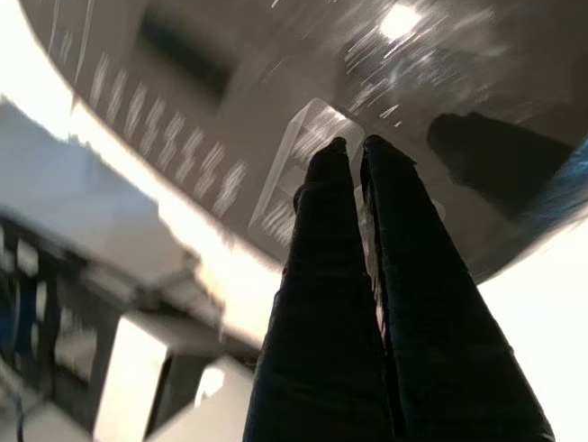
Q: Tell me the distance from the camera to the spot at (547, 263).
A. 30cm
B. 49cm
A: A
Q: distance camera the spot at (576, 321)
A. 31cm
B. 16cm
A: A
Q: Estimate how far from the lens the spot at (580, 306) is.
A. 14cm
B. 30cm
A: B
Q: What's the depth of the spot at (573, 306) in this frame?
A. 253cm
B. 30cm
C. 61cm
D. 125cm
A: B
Q: Measure the straight-line distance from the spot at (99, 7) to the spot at (573, 306).
A. 27cm
B. 16cm
C. 10cm
A: A
Q: The spot at (549, 264) — depth?
A. 163cm
B. 53cm
C. 30cm
D. 93cm
A: C
Q: What's the distance between the spot at (580, 306) and the spot at (576, 321)?
A: 1cm
Q: Looking at this photo, what's the depth of the spot at (99, 7)?
A. 18cm
B. 9cm
A: A
